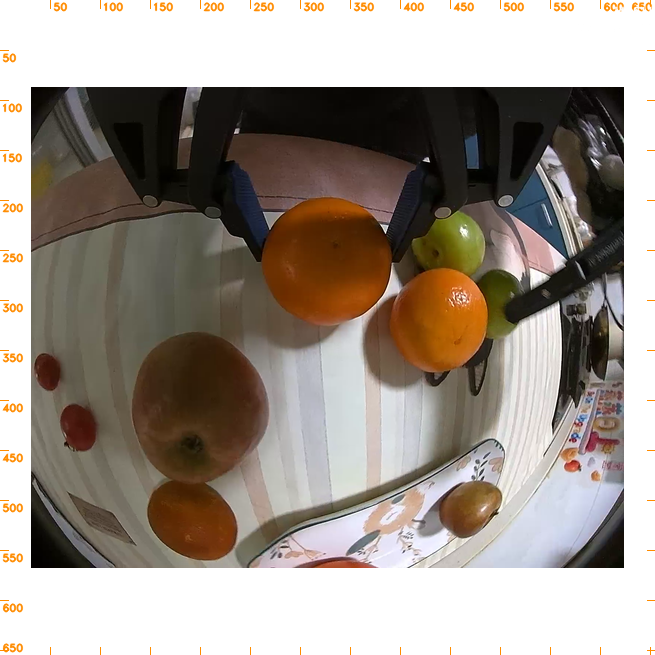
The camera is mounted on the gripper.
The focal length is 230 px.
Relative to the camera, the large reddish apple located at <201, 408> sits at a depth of 6.0 centimetres.
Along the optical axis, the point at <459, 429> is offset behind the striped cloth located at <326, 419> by 4.1 centimetres.
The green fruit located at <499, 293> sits 13.5 centimetres from the camera.
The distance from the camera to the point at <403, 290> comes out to 12.6 centimetres.
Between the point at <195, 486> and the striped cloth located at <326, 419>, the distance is 9.5 centimetres.
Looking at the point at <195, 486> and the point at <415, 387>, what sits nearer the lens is the point at <195, 486>.
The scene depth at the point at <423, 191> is 6.1 centimetres.
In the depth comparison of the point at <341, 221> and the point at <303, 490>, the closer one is the point at <341, 221>.
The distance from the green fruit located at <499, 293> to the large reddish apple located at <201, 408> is 18.8 centimetres.
